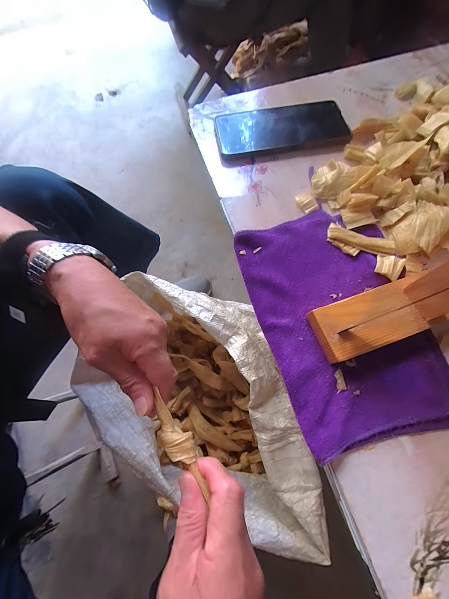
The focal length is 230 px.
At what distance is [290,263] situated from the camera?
0.230 m

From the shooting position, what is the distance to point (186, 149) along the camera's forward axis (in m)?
1.000

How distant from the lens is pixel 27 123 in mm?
1067

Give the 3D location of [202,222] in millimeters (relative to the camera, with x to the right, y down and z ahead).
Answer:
(-81, -289, 864)

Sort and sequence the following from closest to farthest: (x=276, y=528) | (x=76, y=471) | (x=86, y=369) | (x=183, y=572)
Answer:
(x=183, y=572) → (x=276, y=528) → (x=86, y=369) → (x=76, y=471)

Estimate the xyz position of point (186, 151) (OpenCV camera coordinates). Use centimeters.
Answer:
(-16.6, -64.1, 99.9)

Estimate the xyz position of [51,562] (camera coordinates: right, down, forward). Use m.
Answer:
(-0.406, 0.617, 0.540)

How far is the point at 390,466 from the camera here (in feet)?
0.574

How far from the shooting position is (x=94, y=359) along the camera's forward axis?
0.183m

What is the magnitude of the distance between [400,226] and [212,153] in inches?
9.42

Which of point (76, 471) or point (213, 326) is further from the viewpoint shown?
point (76, 471)

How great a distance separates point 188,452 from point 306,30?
4.429 ft

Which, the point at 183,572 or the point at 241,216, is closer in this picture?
the point at 183,572

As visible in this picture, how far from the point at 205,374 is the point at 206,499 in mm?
209

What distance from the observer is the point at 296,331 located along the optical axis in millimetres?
207

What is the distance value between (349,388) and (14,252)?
30.5 cm

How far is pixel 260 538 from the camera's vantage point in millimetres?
235

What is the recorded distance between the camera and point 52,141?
1086 millimetres

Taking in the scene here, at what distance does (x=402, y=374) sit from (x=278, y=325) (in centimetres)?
10.7

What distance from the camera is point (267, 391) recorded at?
0.925ft

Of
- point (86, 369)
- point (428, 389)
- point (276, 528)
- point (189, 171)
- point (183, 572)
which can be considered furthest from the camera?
point (189, 171)

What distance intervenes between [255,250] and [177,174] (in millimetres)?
911
